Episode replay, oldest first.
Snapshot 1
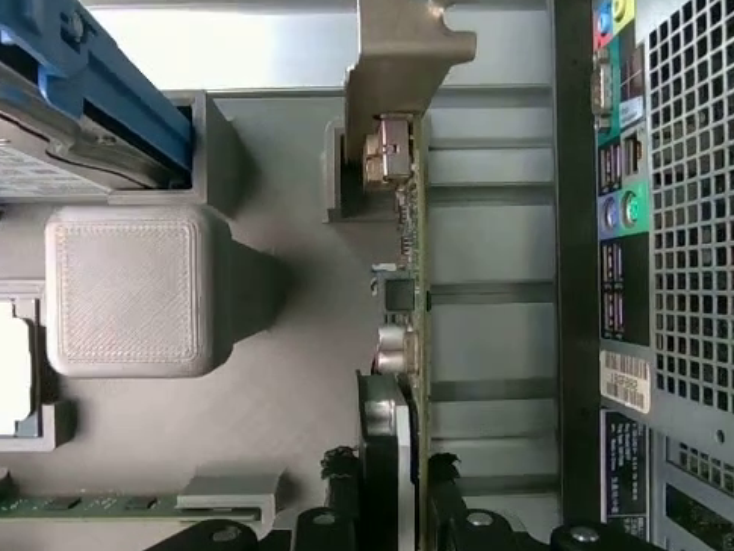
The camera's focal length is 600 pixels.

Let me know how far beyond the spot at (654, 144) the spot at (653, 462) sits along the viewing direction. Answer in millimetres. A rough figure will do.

38 mm

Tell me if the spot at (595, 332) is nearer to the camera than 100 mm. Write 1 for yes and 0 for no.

0

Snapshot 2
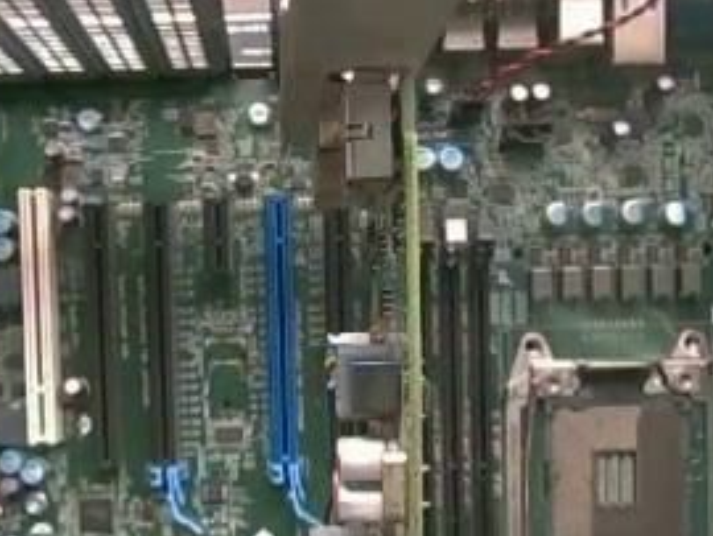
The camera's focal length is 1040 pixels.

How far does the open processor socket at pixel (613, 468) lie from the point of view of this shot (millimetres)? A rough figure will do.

365 mm

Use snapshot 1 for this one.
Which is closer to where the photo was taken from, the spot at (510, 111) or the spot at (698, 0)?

the spot at (698, 0)

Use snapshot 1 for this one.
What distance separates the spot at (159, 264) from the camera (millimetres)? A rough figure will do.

97 mm

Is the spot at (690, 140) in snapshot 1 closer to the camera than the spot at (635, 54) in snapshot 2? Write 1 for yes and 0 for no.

1

